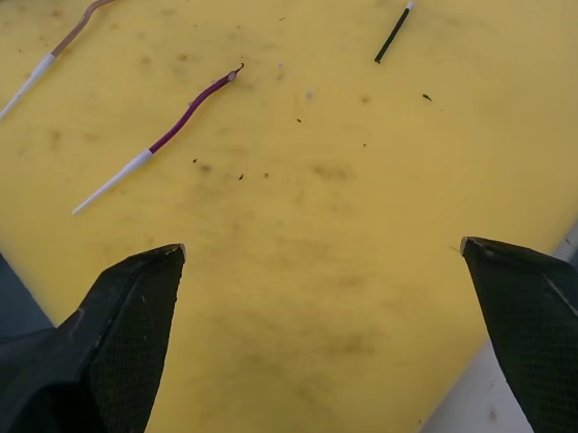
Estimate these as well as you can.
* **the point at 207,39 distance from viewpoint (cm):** 21.3
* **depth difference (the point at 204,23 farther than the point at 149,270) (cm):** 13.9
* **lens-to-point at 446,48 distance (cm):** 22.0
